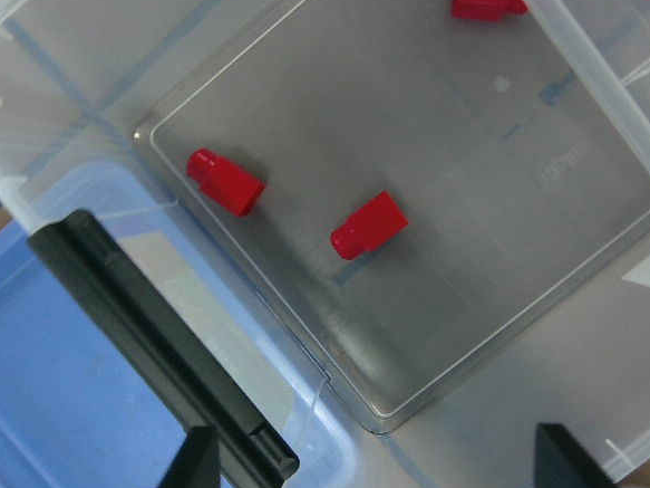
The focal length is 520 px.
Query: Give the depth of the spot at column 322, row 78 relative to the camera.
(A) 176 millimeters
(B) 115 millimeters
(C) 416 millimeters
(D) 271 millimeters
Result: (C) 416 millimeters
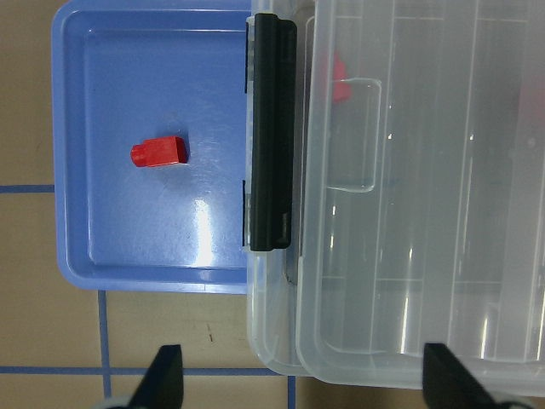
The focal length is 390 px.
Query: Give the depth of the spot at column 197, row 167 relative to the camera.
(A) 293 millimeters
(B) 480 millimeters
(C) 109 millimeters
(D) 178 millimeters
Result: (B) 480 millimeters
